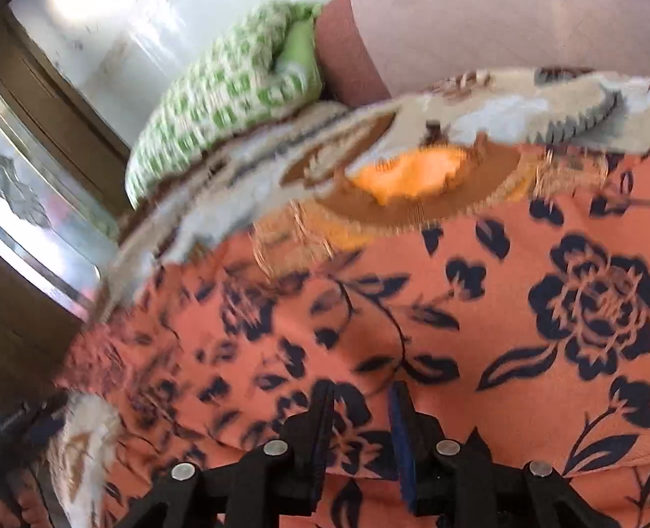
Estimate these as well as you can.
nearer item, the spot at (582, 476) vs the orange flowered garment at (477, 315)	the spot at (582, 476)
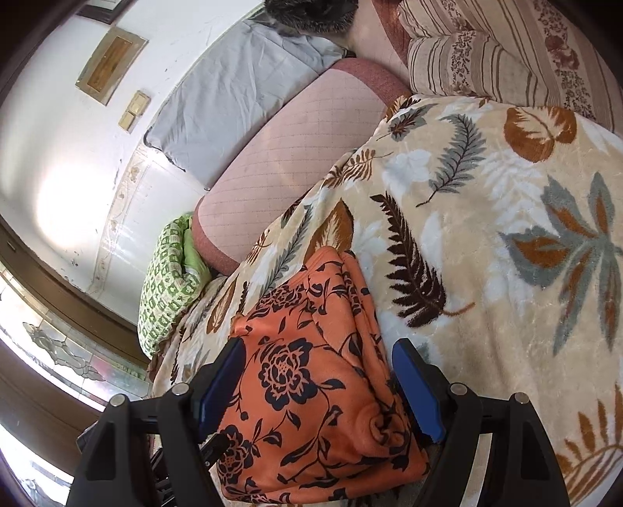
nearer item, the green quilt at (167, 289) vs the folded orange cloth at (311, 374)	the folded orange cloth
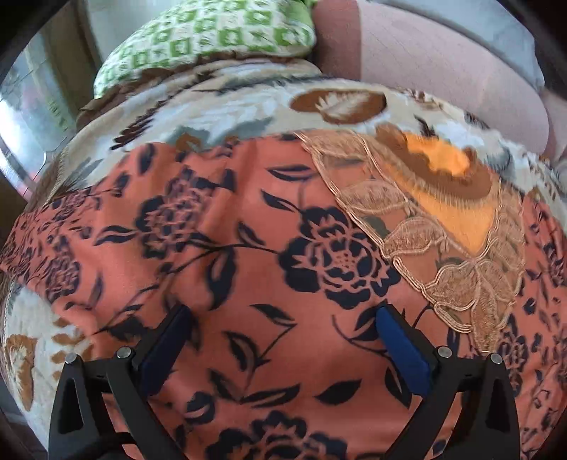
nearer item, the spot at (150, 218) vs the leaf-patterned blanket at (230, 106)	the spot at (150, 218)
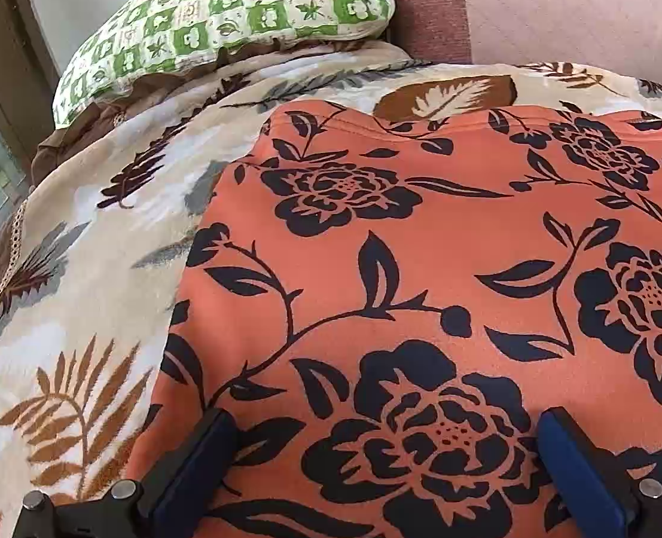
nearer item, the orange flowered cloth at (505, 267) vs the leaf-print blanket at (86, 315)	the orange flowered cloth
